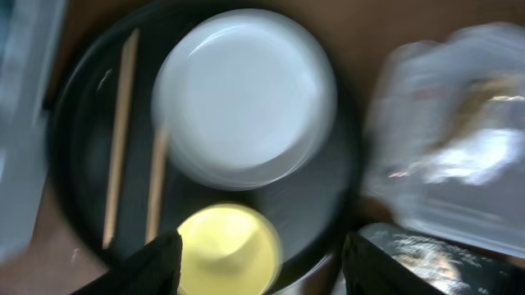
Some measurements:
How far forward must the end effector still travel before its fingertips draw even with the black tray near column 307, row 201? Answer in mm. The black tray near column 307, row 201 is 206 millimetres ahead.
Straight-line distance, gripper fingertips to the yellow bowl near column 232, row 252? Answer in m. Close to 0.238 metres.
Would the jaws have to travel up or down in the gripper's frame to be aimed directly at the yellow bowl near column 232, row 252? Move down.
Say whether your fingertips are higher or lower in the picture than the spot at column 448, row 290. In the picture, the fingertips appear higher than the spot at column 448, row 290.
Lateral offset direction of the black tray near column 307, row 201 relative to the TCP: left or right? Right!
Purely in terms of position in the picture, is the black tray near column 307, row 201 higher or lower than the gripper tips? The black tray near column 307, row 201 is higher in the picture.
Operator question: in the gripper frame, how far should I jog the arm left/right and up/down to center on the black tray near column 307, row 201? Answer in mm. Go 58 millimetres to the right and 133 millimetres down.
